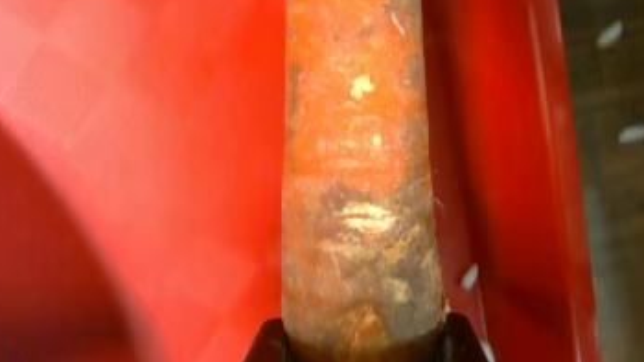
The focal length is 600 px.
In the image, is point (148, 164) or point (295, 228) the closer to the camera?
point (295, 228)

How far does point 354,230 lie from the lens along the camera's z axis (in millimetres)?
76

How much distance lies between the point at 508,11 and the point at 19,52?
0.253 ft

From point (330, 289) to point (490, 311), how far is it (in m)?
0.045

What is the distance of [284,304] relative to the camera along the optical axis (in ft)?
0.272

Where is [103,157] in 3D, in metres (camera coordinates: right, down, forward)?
(-0.035, -0.004, 0.099)

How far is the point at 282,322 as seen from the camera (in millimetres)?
90

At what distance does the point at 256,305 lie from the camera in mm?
106

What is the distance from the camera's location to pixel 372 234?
0.247 ft

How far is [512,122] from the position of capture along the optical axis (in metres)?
0.099

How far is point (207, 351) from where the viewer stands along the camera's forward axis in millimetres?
107

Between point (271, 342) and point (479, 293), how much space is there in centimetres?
4.2

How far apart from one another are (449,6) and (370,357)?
56 mm

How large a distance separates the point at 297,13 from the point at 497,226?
0.170ft

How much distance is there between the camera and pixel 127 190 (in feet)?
0.328

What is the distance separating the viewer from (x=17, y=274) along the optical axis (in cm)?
10.1

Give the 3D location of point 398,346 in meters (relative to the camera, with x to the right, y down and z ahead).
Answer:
(0.010, 0.021, 0.076)

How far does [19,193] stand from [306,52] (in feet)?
0.176

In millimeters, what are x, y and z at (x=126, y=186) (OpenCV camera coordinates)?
(-31, 1, 100)

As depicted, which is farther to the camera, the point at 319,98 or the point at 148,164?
the point at 148,164

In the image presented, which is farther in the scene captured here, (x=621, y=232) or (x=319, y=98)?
(x=621, y=232)
